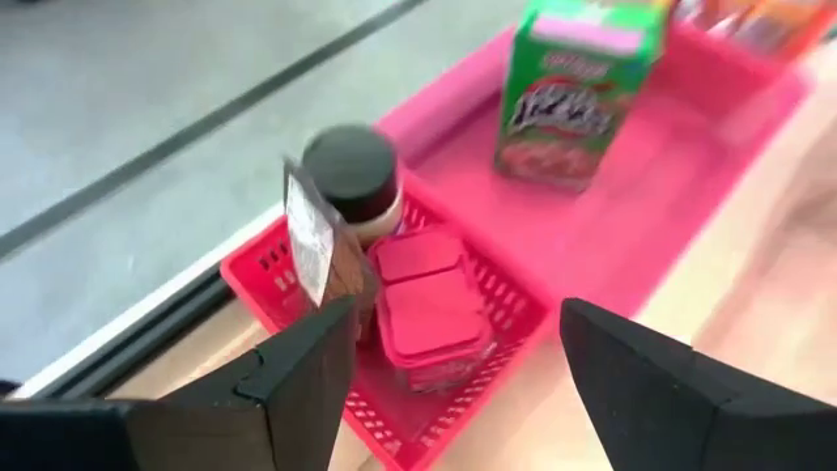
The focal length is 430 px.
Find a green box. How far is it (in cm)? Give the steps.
Pixel: (576, 85)
Opposite edges: (508, 68), (632, 99)
Size in the image = √((632 - 508)² + (99 - 68)²) = 128 px
Real size ≈ 7.1 cm
Distance from the camera = focal length · real size / size in the image = 430 · 7.1 / 128 = 23.9 cm
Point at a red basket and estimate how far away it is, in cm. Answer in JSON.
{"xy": [445, 380], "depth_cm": 20.8}
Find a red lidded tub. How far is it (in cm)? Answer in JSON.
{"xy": [425, 308], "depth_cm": 19.1}
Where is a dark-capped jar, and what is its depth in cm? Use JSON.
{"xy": [351, 168], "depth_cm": 19.7}
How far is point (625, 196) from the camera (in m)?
0.315
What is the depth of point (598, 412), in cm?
8.9
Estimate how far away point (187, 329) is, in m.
0.271
